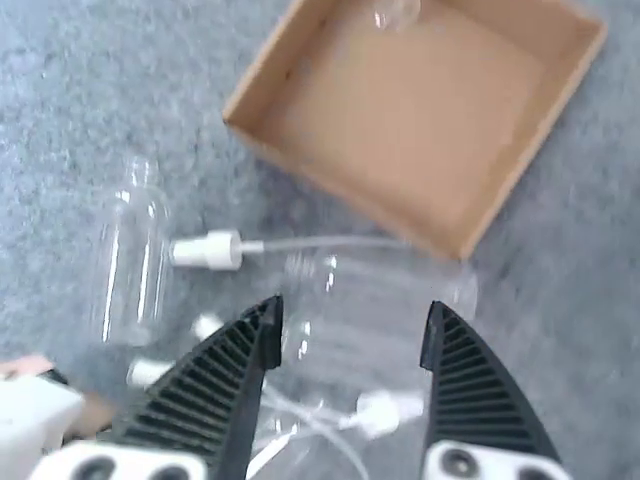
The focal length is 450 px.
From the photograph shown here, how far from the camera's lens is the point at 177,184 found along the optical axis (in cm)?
31.0

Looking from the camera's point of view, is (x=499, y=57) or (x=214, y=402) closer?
(x=214, y=402)

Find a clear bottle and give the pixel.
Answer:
(376, 294)

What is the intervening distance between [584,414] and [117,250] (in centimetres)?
32.0

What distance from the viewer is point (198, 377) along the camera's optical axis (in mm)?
102

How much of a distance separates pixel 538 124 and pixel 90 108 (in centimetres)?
28.9

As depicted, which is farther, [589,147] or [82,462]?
[589,147]

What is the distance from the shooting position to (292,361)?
297 millimetres

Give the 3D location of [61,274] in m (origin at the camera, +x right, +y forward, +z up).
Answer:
(-0.174, 0.311, -0.024)

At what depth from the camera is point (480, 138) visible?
0.978 feet

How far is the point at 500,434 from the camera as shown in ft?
0.281

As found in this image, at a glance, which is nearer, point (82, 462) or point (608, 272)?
point (82, 462)

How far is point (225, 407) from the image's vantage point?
93 mm

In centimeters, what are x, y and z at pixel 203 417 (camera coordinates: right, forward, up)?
(-2.2, 8.9, -3.5)

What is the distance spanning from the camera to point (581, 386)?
11.15 inches

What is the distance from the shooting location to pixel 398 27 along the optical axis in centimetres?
30.2

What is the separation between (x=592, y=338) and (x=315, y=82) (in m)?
0.241

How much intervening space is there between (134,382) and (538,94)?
12.74 inches

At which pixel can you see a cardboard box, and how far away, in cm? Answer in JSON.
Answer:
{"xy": [419, 120], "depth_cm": 29.6}
